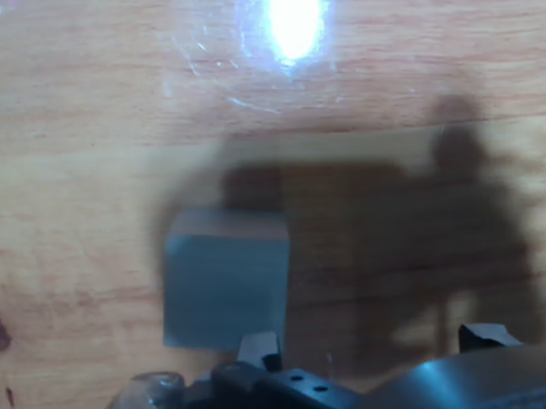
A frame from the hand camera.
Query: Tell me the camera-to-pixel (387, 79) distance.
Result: 331 mm
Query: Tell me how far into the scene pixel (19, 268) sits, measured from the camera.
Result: 349 mm
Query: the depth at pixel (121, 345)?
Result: 361 mm
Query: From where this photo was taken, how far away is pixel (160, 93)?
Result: 331 mm
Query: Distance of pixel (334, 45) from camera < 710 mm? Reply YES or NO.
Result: YES
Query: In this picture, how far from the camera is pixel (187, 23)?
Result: 323 mm
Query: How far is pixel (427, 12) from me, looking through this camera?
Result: 325 mm
